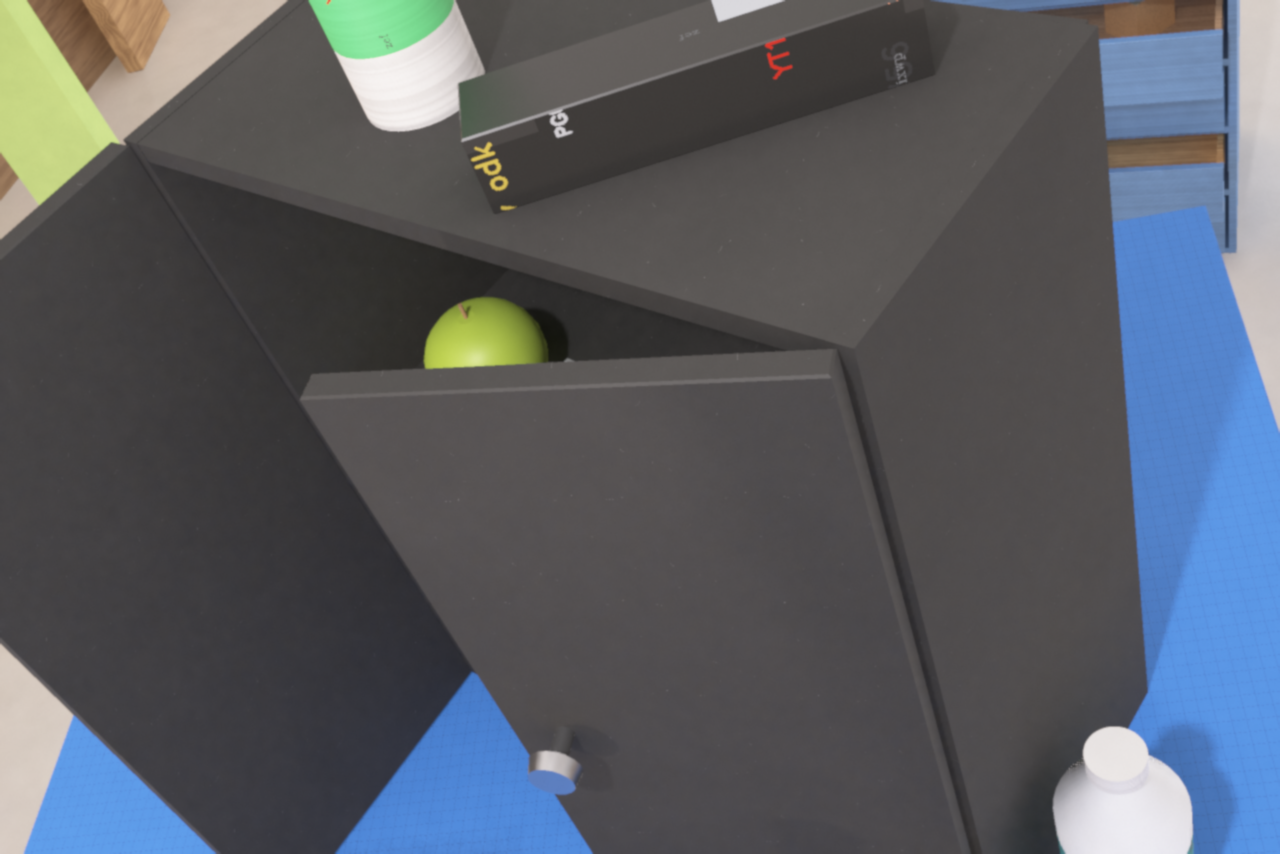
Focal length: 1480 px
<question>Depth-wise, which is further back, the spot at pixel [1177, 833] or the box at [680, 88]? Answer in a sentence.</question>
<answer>Looking at the spot at pixel [1177, 833] and the box at [680, 88], the one further back is the spot at pixel [1177, 833].</answer>
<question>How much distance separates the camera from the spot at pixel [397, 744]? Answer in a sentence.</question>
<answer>From where the picture was taken, the spot at pixel [397, 744] is about 104.7 cm away.</answer>
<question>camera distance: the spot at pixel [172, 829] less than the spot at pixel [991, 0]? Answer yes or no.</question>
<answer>Yes</answer>
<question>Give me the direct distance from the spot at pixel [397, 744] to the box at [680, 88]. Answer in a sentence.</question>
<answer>The spot at pixel [397, 744] and the box at [680, 88] sit about 61.0 cm from each other.</answer>
